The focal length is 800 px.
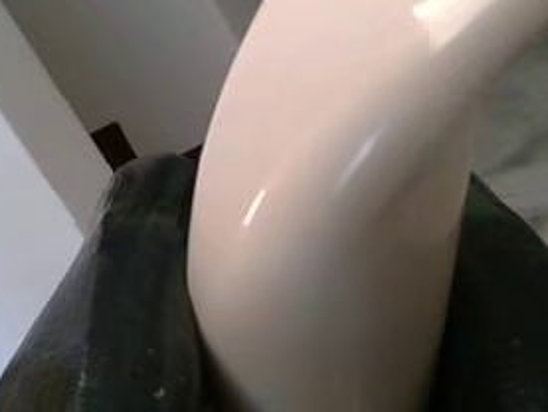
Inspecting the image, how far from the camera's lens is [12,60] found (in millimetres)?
978

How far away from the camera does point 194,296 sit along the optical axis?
6.3 centimetres

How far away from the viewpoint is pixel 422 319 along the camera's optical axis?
0.063m

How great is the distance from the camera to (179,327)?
6.2cm

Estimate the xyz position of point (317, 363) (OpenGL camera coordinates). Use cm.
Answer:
(0.3, -1.2, -6.1)

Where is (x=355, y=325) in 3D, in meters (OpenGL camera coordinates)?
(0.006, -0.009, -0.060)

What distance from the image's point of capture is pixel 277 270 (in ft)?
0.190

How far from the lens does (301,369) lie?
0.200 feet

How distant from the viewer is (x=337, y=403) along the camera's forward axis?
0.206 feet

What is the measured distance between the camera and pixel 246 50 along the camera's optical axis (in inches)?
2.45

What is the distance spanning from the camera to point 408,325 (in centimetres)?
6.2
